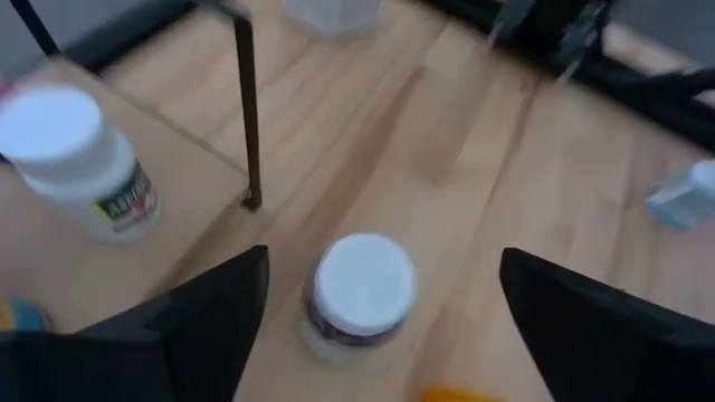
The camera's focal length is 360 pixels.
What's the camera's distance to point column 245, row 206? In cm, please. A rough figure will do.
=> 31 centimetres
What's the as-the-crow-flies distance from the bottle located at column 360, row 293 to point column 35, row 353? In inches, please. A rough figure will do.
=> 6 inches
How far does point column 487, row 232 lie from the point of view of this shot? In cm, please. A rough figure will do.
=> 35 centimetres
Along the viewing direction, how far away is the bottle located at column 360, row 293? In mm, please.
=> 179 millimetres
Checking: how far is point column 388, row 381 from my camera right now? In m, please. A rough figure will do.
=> 0.27 metres
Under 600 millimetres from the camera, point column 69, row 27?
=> yes
